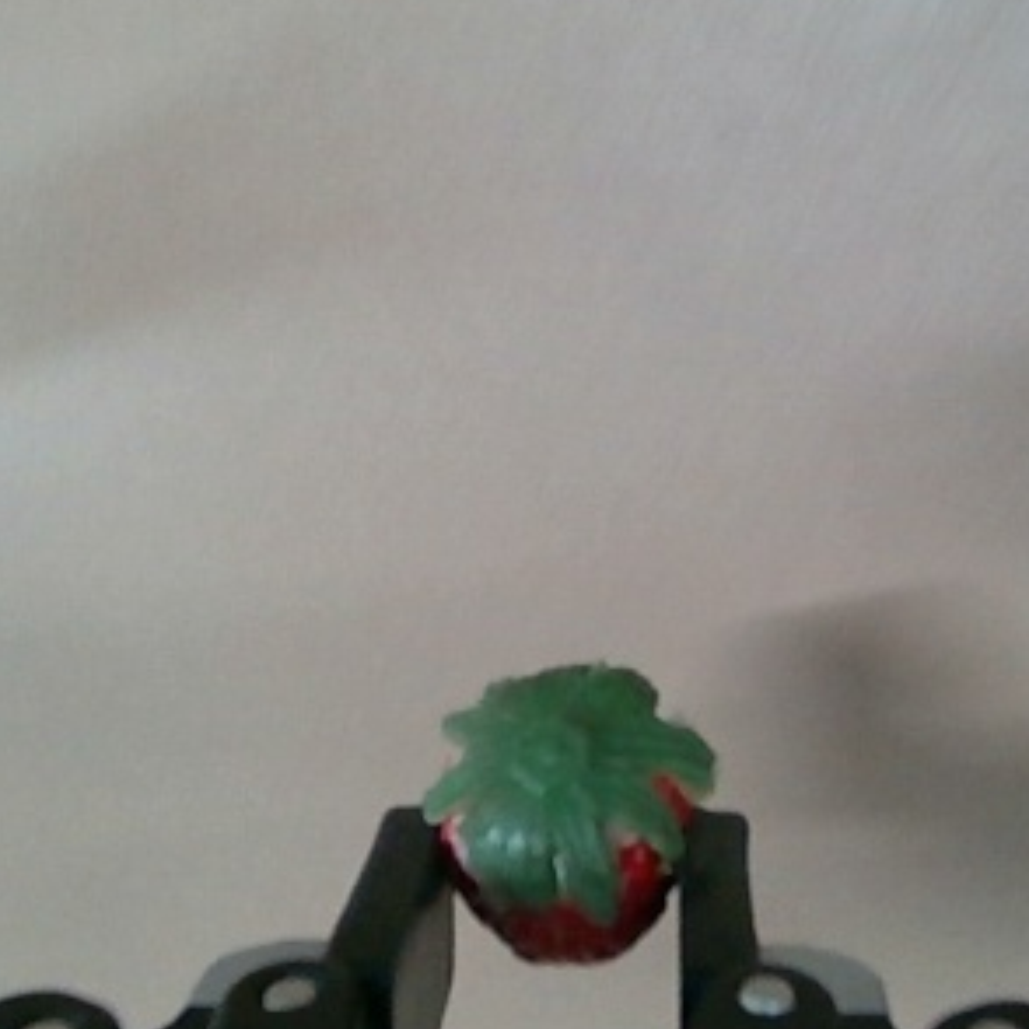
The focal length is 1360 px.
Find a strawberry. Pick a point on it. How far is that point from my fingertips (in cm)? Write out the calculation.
Where the fingertips would meet: at (570, 894), depth ≈ 16.4 cm
Strawberry: at (561, 838), depth ≈ 14.5 cm
Ahead = object depth - fingertip depth = 14.5 - 16.4 = -1.9 cm
Right of the fingertips ≈ 0.0 cm
Down from the fingertips ≈ -1.3 cm
Total distance = √(ahead² + right² + down²) = √((-1.9)² + 0.0² + (-1.3)²) = 2.3 cm
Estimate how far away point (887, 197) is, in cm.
19.3
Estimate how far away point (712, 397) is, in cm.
20.9
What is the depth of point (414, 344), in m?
0.229
